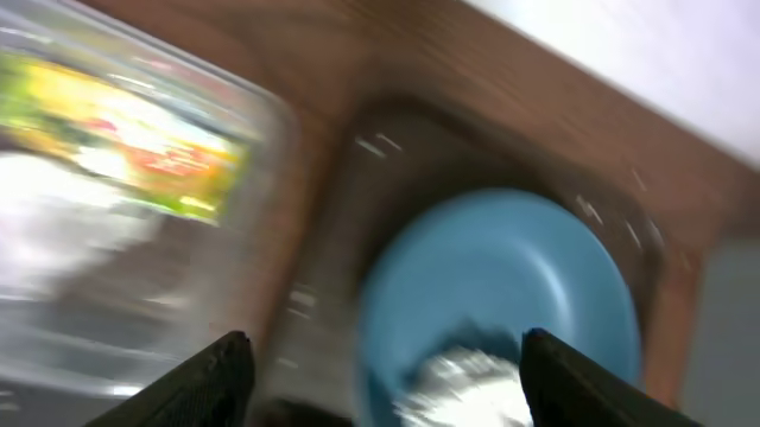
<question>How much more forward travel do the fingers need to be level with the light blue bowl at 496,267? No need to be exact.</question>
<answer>Around 17 centimeters to go.</answer>
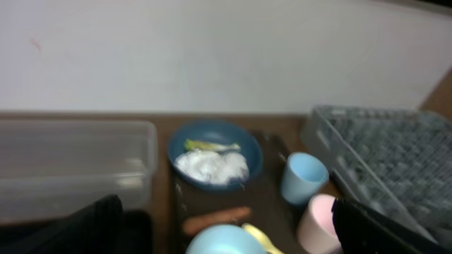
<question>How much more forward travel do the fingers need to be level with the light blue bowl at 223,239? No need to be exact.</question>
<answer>Around 16 centimeters to go.</answer>
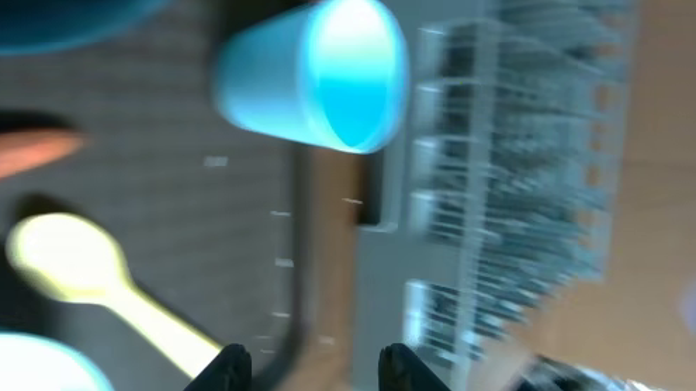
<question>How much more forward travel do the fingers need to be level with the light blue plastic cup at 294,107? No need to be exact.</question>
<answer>Around 14 centimeters to go.</answer>
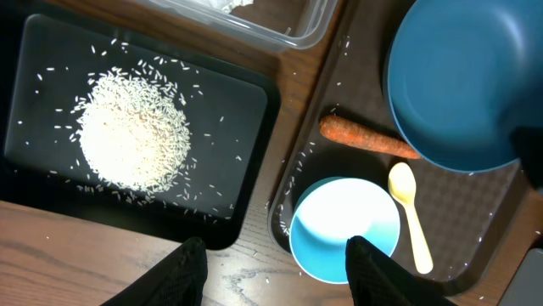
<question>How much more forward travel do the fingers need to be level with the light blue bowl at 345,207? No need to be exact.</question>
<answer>Around 19 centimeters to go.</answer>
